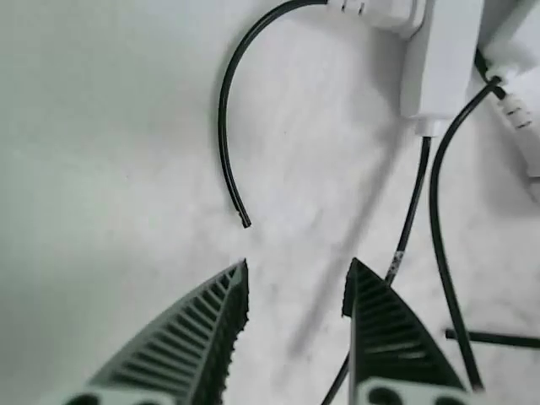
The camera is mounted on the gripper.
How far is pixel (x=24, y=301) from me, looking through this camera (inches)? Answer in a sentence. The range from the camera to pixel (x=24, y=301) is 6.7 inches.
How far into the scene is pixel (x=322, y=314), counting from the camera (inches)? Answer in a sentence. The distance between the lens and pixel (x=322, y=314) is 7.1 inches.
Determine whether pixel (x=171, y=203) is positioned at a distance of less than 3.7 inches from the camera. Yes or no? No
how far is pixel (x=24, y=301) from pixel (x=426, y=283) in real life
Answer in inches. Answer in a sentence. The estimated distance from pixel (x=24, y=301) to pixel (x=426, y=283) is 7.2 inches.
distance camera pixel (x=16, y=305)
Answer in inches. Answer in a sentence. The depth of pixel (x=16, y=305) is 6.7 inches.
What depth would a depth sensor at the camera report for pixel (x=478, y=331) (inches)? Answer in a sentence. In this image, the depth of pixel (x=478, y=331) is roughly 7.4 inches.
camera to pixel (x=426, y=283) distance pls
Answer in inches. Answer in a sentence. By my estimate, pixel (x=426, y=283) is 7.0 inches from the camera.
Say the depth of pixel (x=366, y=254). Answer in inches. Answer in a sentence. The range from the camera to pixel (x=366, y=254) is 7.0 inches.
